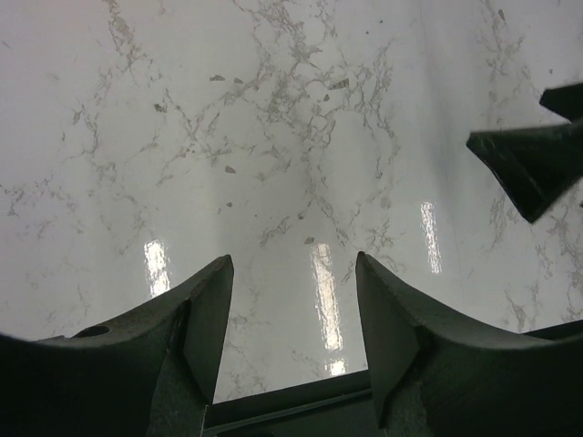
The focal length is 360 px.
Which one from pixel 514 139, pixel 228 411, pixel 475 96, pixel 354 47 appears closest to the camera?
pixel 514 139

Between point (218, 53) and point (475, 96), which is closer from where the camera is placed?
point (218, 53)

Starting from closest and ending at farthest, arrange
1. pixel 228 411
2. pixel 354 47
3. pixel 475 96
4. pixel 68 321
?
pixel 68 321, pixel 228 411, pixel 354 47, pixel 475 96

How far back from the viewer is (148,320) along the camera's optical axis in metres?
0.081

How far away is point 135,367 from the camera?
61 millimetres

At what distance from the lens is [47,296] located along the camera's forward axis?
0.303m

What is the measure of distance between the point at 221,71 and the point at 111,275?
218mm

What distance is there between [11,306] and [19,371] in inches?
13.16

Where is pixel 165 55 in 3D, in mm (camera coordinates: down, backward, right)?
(-157, -338, -126)

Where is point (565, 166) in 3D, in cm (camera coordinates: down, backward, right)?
(-3.3, -21.6, 16.4)

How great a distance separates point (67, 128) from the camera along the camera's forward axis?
315 mm

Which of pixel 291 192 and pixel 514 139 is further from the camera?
pixel 291 192

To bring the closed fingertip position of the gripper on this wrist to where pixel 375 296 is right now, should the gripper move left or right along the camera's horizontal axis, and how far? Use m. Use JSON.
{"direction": "right", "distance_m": 0.027}

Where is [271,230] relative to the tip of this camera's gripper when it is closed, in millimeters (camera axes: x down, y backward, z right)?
(-8, -201, -23)

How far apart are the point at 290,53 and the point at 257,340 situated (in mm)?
290

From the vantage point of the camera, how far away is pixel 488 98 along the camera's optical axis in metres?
0.419

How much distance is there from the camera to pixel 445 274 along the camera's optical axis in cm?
39.1

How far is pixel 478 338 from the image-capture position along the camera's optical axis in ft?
0.222

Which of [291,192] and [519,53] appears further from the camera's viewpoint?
[519,53]

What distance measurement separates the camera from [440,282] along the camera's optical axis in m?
0.388

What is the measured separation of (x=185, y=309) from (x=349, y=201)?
29.5 centimetres

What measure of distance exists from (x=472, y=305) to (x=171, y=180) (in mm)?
346

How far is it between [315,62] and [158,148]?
183 mm

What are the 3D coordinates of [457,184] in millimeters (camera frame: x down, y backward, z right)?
(-40, -402, 182)

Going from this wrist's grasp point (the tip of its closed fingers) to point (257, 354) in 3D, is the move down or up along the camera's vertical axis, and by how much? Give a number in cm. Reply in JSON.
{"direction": "down", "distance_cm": 11.0}

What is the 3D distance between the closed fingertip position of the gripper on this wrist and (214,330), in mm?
45

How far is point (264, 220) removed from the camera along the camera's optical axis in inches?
13.76
